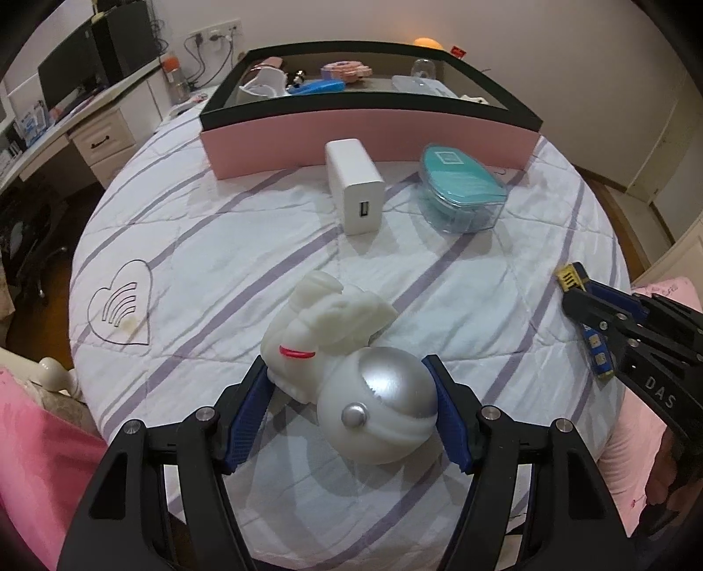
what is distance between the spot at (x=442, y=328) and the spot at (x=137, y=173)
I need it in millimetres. 299
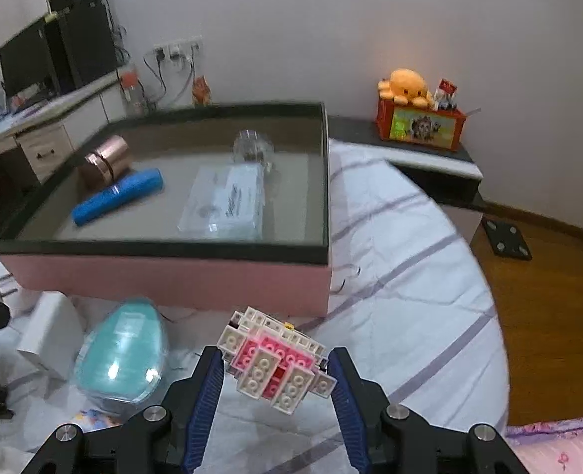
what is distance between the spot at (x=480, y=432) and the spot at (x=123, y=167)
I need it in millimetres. 388
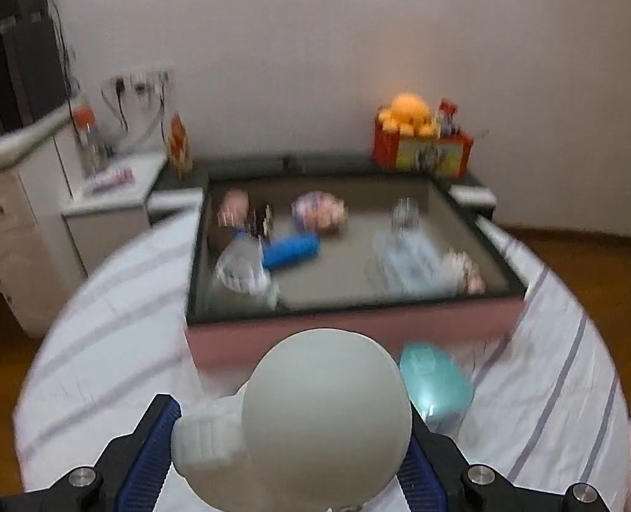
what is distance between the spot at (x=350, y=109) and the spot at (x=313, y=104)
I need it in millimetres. 142
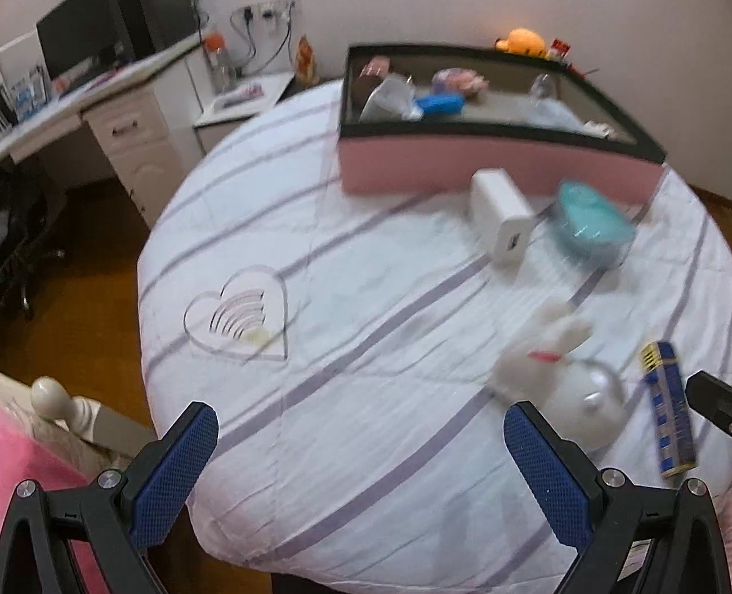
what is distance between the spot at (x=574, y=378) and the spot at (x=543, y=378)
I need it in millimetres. 14
